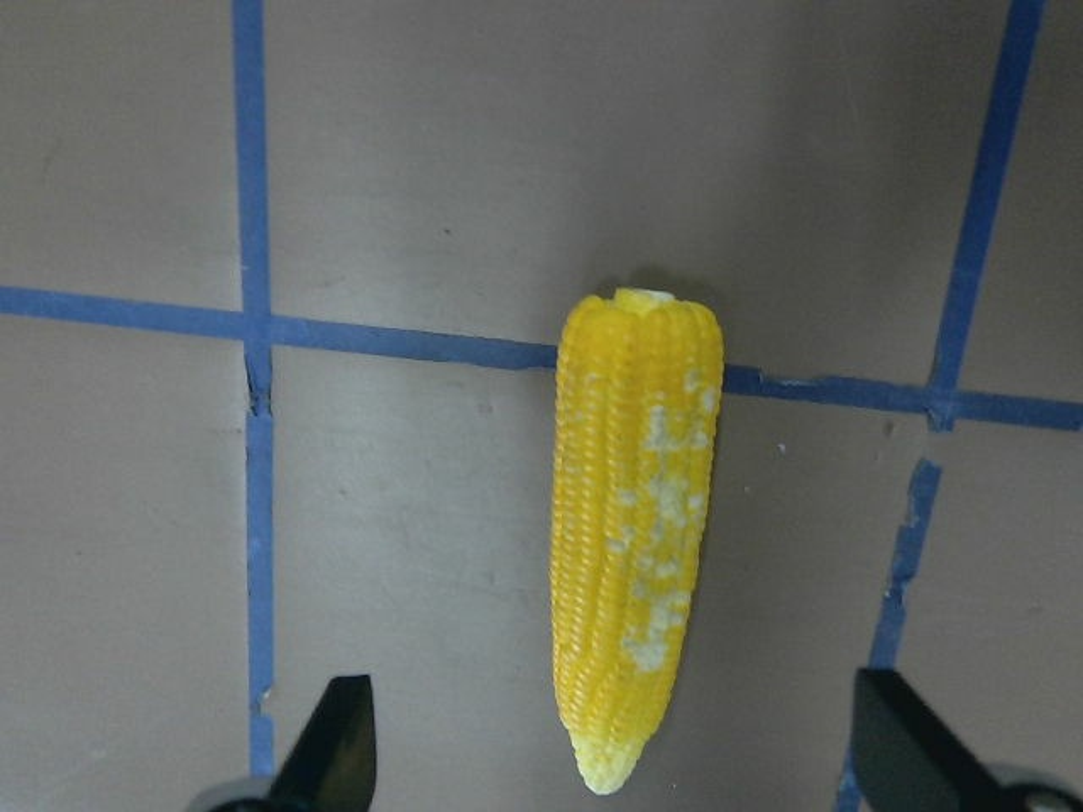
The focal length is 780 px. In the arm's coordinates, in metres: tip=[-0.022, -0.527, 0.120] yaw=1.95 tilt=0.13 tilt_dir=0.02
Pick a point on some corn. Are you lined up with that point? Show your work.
Corn: at (640, 354)
Going straight down, the gripper lands at: (600, 532)
Offset right in the image ~ 0.011 m
Offset up in the image ~ 0.056 m
Image right, in the arm's axes = (cos(yaw), sin(yaw)) = (cos(1.95), sin(1.95)) = (-0.370, 0.929)
Image up, in the arm's axes = (-sin(yaw), cos(yaw)) = (-0.929, -0.370)
Move = offset right * image right + offset up * image up = 0.011 * (-0.370, 0.929) + 0.056 * (-0.929, -0.370) = (-0.056, -0.011) m
Goal = tip + move = (-0.022, -0.527) + (-0.056, -0.011) = (-0.078, -0.538) m
Distance to move = sqrt((-0.056)**2 + (-0.011)**2) = 0.057 m
Lined up (within 0.02 m)? 0.057 >= 0.02, so no
